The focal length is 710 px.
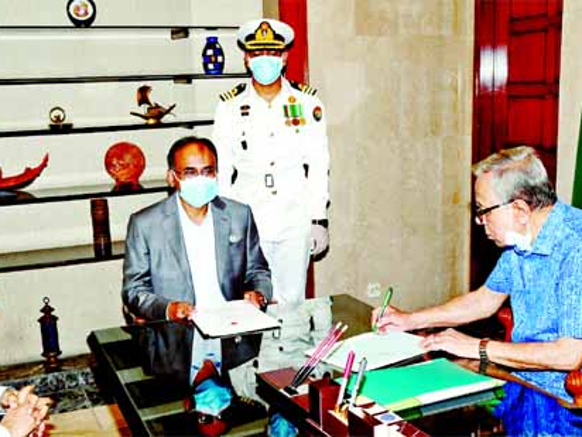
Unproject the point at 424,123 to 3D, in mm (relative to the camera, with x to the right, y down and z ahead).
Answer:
(866, -615, 4643)

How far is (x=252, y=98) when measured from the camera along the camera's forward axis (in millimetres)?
3716

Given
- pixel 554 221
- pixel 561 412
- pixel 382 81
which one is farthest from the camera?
pixel 382 81

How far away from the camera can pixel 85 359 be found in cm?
395

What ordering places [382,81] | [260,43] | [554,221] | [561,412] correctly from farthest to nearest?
[382,81] → [260,43] → [554,221] → [561,412]

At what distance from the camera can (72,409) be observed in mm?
3537

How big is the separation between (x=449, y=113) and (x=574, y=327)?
10.0 ft

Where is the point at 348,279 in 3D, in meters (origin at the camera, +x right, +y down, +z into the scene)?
(0.36, 0.39, 4.52)

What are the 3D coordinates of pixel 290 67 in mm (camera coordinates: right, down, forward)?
(-5, -880, 4138)

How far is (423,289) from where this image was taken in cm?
482

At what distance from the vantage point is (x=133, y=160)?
3946mm

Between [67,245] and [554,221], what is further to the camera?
[67,245]

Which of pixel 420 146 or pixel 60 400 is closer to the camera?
pixel 60 400

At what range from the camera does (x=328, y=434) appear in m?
1.49

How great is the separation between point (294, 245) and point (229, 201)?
3.25 feet

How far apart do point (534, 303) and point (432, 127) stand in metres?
2.74

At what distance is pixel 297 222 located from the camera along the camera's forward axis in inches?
148

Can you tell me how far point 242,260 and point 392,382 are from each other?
122cm

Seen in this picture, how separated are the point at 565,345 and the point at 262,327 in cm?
87

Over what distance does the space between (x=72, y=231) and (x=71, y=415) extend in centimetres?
111

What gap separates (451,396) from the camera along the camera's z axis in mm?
1642

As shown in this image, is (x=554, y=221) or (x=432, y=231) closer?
(x=554, y=221)

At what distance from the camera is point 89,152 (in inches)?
160
